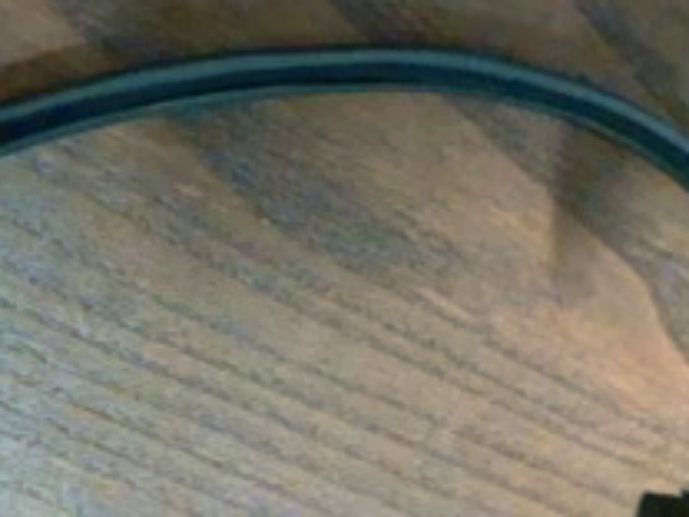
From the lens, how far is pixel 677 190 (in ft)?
0.43

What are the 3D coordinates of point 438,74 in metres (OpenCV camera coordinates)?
(0.009, -0.018, 0.109)

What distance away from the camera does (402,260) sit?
0.12m

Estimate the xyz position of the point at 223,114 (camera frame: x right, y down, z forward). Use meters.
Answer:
(-0.012, -0.014, 0.101)

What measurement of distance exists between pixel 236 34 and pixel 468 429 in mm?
58

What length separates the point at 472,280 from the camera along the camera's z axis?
0.404ft

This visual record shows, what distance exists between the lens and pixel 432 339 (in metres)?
0.12

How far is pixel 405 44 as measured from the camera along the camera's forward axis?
10.6cm

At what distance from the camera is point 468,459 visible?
0.14 meters

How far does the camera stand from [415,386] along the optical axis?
0.13 m

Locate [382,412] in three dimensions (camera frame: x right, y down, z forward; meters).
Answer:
(0.004, 0.017, 0.126)

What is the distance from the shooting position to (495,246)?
0.12 m

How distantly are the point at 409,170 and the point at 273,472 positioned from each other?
0.122 feet

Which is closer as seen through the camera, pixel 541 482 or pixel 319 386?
pixel 319 386

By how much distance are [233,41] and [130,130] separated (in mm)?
13

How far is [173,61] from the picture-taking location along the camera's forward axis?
96mm

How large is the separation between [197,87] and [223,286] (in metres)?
0.02

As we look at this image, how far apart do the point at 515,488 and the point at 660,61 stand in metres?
0.06
